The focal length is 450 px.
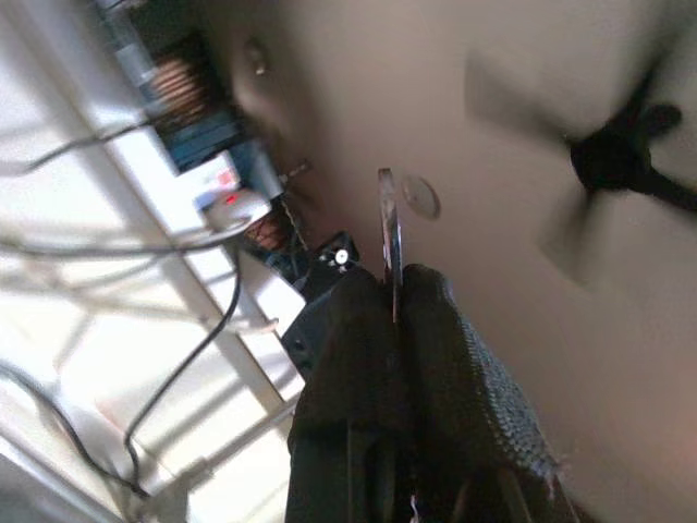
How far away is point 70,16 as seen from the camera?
343 mm

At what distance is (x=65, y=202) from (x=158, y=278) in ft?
0.378

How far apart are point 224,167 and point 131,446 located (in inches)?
13.37

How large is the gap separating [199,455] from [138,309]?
0.237 m

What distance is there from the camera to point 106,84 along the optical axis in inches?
14.47

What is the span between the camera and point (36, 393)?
1.419 ft

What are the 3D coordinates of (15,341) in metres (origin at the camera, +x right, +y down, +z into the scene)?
(-0.319, 0.075, 0.416)

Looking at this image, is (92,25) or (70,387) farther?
(70,387)

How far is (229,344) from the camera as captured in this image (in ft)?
1.794

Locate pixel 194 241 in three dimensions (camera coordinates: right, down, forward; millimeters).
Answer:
(-162, -22, 454)

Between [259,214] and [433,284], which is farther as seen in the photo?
[259,214]

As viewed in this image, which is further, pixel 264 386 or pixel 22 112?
pixel 264 386

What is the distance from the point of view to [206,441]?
0.584 meters

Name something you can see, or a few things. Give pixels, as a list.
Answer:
- fork handle [389,218]

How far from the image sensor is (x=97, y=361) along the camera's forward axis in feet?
1.548

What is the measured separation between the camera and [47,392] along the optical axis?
1.444ft

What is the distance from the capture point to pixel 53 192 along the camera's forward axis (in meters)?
0.391

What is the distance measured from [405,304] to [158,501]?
0.511 m
